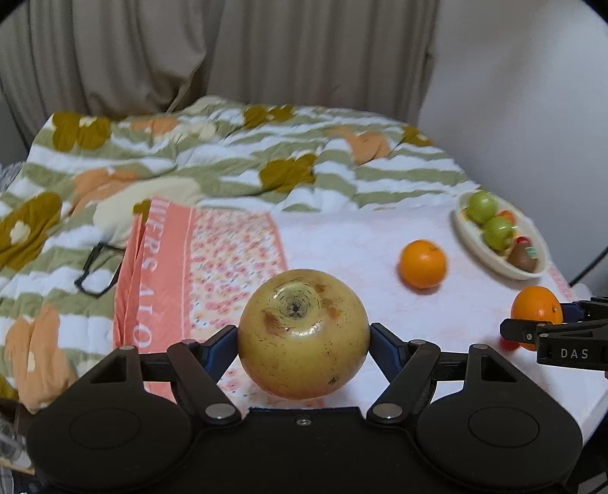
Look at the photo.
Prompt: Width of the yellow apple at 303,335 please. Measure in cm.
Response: 6.3 centimeters

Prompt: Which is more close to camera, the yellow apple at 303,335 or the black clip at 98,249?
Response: the yellow apple

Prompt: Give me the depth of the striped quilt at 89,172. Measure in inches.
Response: 24.8 inches

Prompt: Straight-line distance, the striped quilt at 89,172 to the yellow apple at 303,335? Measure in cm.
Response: 87.1 centimeters

